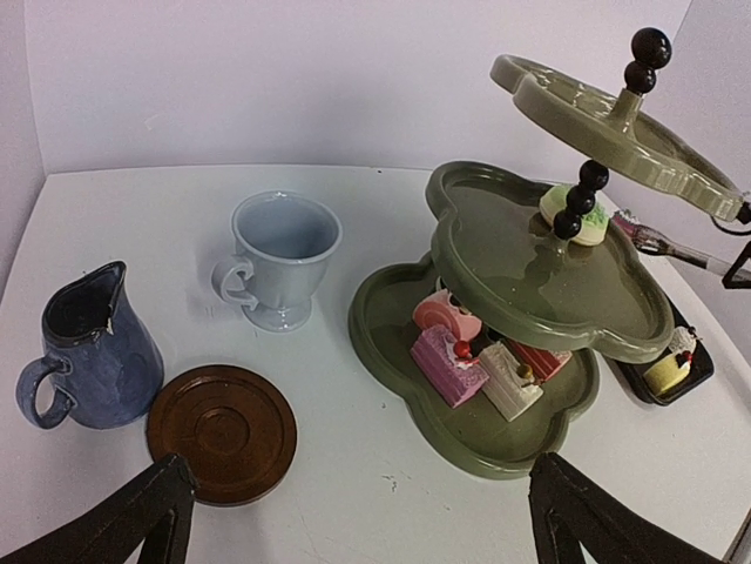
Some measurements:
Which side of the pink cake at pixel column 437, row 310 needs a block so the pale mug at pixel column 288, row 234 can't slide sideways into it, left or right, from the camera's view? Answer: left
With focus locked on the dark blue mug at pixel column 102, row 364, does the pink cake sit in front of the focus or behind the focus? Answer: behind the focus
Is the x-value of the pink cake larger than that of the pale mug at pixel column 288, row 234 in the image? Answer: yes
